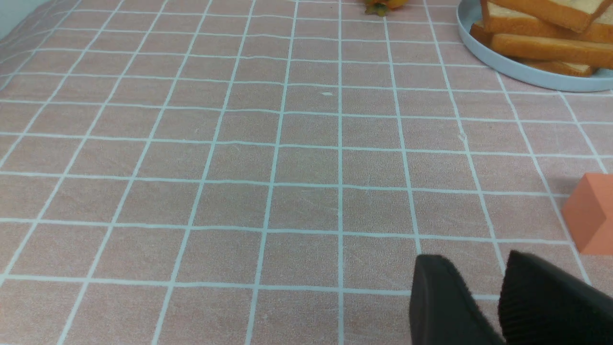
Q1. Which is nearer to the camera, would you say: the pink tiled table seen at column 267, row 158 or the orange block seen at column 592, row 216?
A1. The closer one is the orange block.

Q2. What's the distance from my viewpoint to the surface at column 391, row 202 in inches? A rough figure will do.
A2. The camera is 12 inches from the surface at column 391, row 202.

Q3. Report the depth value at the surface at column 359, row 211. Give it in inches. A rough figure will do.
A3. Around 11 inches.

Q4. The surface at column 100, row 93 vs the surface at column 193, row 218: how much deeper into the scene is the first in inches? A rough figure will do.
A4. Estimated 3 inches.

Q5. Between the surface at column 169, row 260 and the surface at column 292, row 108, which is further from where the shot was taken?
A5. the surface at column 292, row 108

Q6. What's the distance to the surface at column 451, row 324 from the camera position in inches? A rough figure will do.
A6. Maybe 3 inches.

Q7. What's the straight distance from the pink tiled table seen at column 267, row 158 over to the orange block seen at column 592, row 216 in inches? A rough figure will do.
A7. They're about 8 inches apart.

